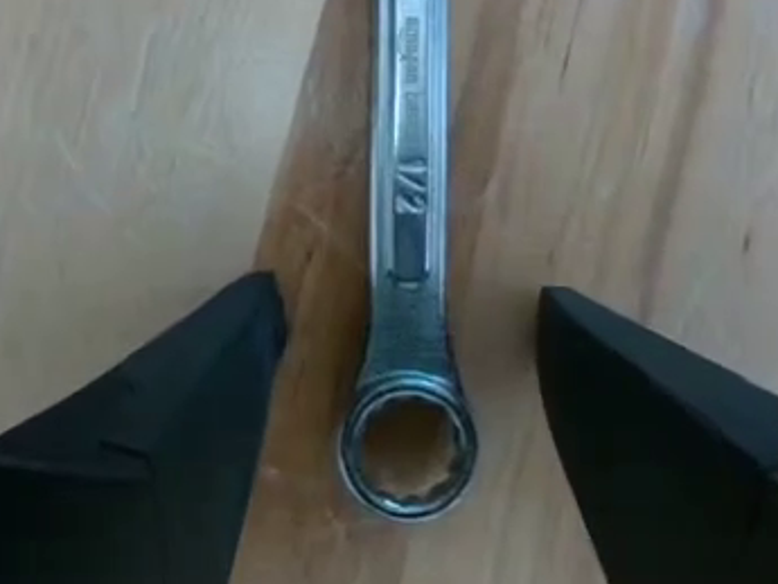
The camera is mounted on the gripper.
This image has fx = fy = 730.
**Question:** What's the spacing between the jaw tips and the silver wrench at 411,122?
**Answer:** Close to 1.4 inches.

